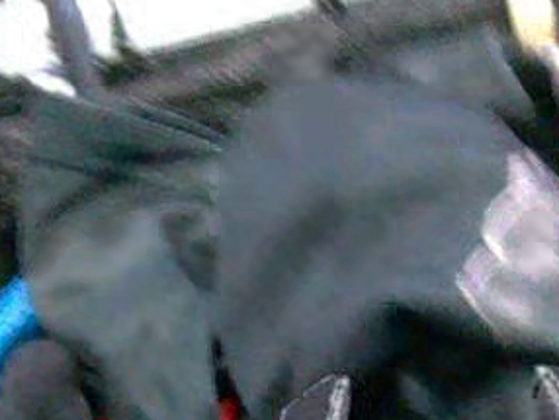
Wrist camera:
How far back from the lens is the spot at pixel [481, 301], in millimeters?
About 139 millimeters from the camera.

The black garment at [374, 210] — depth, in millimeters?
Depth: 183 millimeters.

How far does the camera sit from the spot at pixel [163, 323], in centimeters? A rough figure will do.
Roughly 24 centimeters from the viewpoint.

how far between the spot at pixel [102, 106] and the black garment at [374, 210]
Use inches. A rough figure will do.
Around 5 inches.

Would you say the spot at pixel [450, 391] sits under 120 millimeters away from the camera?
No

